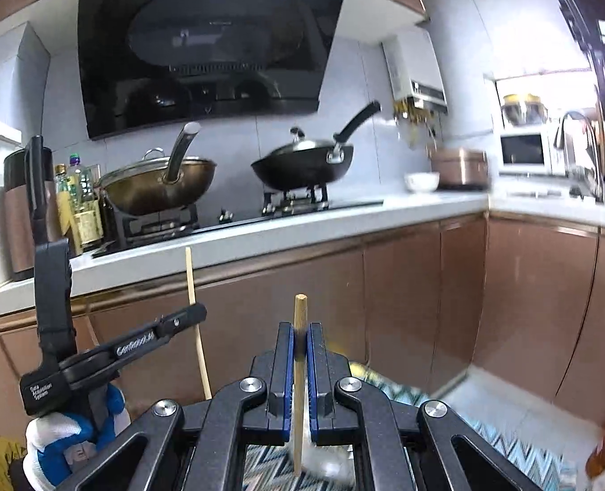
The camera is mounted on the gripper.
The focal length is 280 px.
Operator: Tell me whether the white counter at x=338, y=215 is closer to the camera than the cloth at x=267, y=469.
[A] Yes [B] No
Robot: [B]
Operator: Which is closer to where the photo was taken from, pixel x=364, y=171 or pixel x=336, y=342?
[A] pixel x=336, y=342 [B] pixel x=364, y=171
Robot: [A]
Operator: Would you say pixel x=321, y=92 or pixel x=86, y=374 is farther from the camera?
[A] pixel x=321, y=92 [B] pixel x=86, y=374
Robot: [A]
